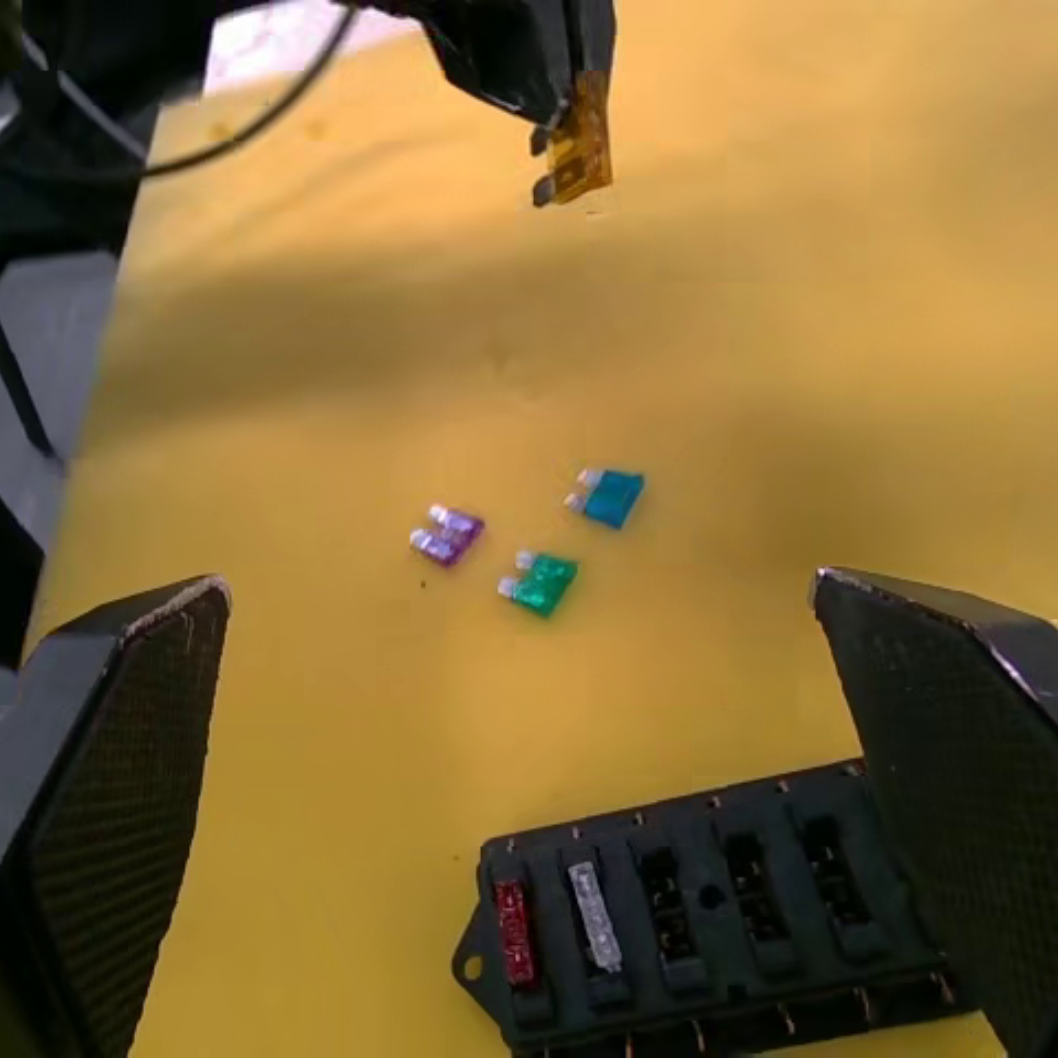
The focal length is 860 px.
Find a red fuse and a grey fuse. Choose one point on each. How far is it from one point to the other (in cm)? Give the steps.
Red fuse: at (512, 931), depth ≈ 16.2 cm
Grey fuse: at (596, 913), depth ≈ 16.1 cm
Difference in the image plane ≈ 1.6 cm
Depth difference = 16.2 − 16.1 = 0.1 cm
Distance = √(difference in the image plane² + depth difference²) = √(1.6² + 0.1²) = 1.6 cm
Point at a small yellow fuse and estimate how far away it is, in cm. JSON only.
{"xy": [578, 157], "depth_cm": 18.3}
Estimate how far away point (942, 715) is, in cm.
7.8
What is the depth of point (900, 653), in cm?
8.6
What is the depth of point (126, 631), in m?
0.07
